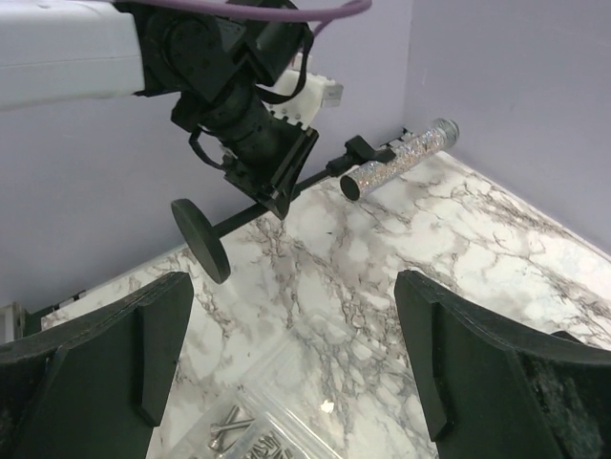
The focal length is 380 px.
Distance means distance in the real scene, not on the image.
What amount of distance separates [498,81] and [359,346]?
16.57 inches

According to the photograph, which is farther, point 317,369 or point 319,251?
point 319,251

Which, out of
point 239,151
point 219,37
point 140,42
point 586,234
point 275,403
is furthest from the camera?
point 586,234

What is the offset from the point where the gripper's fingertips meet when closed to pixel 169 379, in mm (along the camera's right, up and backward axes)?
(-41, -30, 24)

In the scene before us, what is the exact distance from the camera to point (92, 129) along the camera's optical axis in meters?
0.466

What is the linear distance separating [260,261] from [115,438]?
1.543 ft

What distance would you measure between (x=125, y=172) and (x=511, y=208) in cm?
57.2

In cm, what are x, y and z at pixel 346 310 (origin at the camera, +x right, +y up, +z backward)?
(5.0, -10.3, -49.0)

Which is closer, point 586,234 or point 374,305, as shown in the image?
point 374,305

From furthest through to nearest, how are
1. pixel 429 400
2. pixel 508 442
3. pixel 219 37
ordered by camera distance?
pixel 219 37 > pixel 429 400 > pixel 508 442

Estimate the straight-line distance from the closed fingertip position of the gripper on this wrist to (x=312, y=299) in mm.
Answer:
365

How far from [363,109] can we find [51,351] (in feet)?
2.199

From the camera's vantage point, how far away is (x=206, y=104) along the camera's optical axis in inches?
12.08

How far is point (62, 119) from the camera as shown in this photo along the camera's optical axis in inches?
17.38

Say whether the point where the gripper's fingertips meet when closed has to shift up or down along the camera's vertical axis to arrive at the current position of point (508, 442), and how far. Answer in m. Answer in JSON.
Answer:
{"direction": "down", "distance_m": 0.020}

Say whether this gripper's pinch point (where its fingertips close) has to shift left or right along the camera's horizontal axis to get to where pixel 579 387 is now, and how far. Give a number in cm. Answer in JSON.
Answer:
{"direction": "right", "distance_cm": 4.2}

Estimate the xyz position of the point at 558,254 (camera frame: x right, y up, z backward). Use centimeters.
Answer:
(34.3, -3.2, -50.9)

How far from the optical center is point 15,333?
0.531 m

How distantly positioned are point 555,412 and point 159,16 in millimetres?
272

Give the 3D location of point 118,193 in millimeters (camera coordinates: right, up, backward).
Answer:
(-271, 54, -533)

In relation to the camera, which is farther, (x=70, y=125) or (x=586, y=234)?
(x=586, y=234)

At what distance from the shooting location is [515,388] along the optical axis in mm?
64

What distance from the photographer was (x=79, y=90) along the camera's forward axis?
8.83 inches

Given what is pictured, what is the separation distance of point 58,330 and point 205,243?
320 millimetres

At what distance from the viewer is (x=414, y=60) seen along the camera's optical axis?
2.147 ft

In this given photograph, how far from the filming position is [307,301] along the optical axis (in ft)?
1.660

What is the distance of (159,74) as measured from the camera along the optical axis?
0.815 feet
